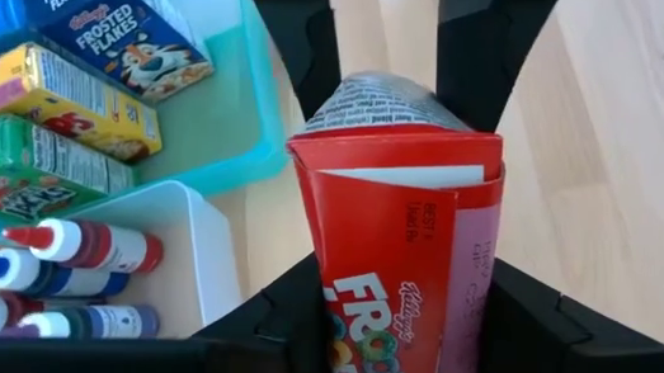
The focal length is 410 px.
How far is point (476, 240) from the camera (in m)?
0.074
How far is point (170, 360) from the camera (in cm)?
3.5
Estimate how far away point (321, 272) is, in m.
0.077
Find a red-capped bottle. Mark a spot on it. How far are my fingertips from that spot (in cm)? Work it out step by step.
Where the fingertips would meet: pixel (396, 259), depth ≈ 11.0 cm
Red-capped bottle: pixel (76, 242), depth ≈ 27.6 cm
Forward = object depth − fingertip depth = 27.6 − 11.0 = 16.6 cm
Right of the fingertips ≈ -20.1 cm
Down from the fingertips ≈ 1.8 cm
Total distance = √(forward² + right² + down²) = √(16.6² + (-20.1)² + 1.8²) = 26.1 cm
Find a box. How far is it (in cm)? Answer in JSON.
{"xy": [28, 84], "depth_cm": 27.0}
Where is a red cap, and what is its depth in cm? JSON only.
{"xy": [33, 236], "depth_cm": 25.8}
